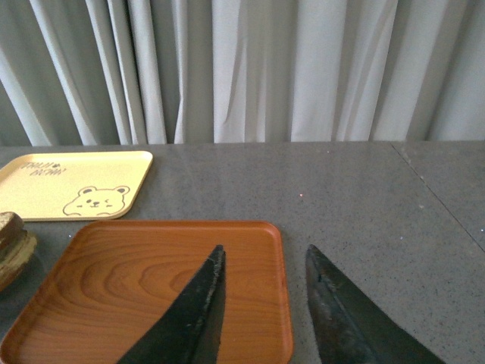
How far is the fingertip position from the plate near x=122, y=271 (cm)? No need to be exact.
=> 36
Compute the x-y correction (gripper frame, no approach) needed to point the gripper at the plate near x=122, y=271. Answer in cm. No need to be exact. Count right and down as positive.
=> (-17, 23)
